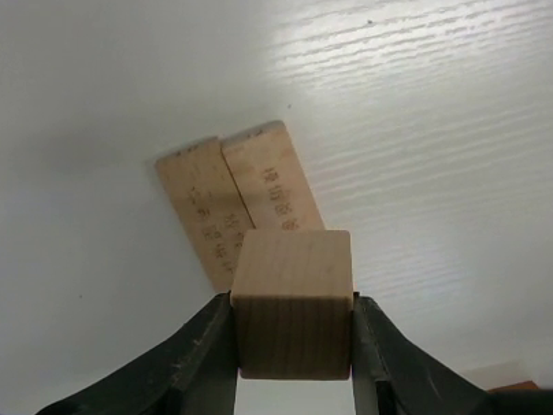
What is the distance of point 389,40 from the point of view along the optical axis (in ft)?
0.653

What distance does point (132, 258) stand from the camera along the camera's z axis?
21.9 cm

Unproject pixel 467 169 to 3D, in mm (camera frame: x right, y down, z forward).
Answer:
(78, -16, 215)

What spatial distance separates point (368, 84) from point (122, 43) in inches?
3.53

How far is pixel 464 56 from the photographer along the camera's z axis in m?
0.202

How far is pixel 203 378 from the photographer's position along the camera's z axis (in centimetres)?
9.7

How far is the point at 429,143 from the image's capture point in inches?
8.32

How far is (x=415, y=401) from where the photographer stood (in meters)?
0.070

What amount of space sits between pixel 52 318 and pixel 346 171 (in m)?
0.134

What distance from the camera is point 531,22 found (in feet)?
0.655

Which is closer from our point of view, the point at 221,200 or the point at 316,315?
the point at 316,315

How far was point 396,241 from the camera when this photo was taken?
0.223 m

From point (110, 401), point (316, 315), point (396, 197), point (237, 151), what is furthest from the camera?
point (396, 197)

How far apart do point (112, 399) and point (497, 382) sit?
224mm

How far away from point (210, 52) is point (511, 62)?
11.5cm

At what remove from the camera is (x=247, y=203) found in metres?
0.202

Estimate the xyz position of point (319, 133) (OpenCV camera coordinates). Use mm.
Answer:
(17, -28, 208)

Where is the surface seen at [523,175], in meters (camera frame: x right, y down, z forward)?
(0.104, -0.013, 0.218)

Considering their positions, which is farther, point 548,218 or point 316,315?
point 548,218

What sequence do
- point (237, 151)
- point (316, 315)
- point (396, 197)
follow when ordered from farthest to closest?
point (396, 197) → point (237, 151) → point (316, 315)

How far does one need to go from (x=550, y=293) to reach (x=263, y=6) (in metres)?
0.176

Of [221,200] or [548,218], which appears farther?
[548,218]

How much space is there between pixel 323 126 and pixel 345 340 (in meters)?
0.100
